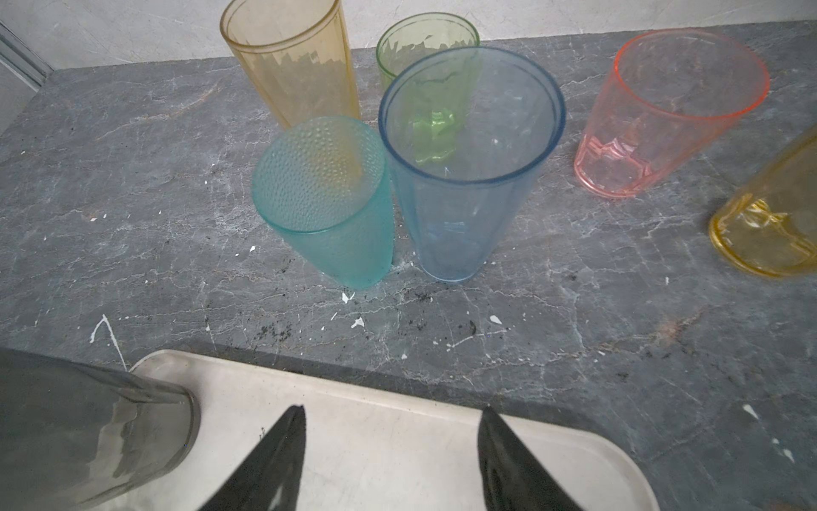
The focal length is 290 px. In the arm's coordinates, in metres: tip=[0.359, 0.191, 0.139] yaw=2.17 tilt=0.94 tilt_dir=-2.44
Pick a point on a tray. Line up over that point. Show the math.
Tray: pixel (389, 446)
Going straight down, the gripper lands at: (411, 414)
Gap right in the image ≈ -0.016 m
Gap up in the image ≈ -0.018 m
Image right, in the arm's axes = (cos(yaw), sin(yaw)) = (cos(2.17), sin(2.17)) = (-0.564, 0.826)
Image up, in the arm's axes = (-sin(yaw), cos(yaw)) = (-0.826, -0.564)
Move = gap right × image right + gap up × image up = -0.016 × (-0.564, 0.826) + (-0.018) × (-0.826, -0.564) = (0.024, -0.003) m
New position = tip + move = (0.359, 0.191) + (0.024, -0.003) = (0.383, 0.188) m
Distance to move = √(0.024² + (-0.003)²) = 0.024 m
Lined up before the move (within 0.02 m)? 0.024 ≥ 0.02, so no
